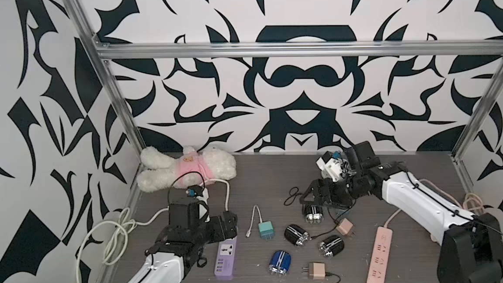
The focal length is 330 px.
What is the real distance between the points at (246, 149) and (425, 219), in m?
0.799
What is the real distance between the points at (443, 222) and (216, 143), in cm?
88.1
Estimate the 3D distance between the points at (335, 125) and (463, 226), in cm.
70.6
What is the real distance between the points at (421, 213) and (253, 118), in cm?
71.4
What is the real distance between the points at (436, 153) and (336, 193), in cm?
65.5
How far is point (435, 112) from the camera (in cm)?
113.7
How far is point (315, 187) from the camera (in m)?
0.814
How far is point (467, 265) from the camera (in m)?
0.518
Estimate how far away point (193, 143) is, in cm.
122.3
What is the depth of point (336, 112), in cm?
113.5
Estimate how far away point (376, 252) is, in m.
0.949
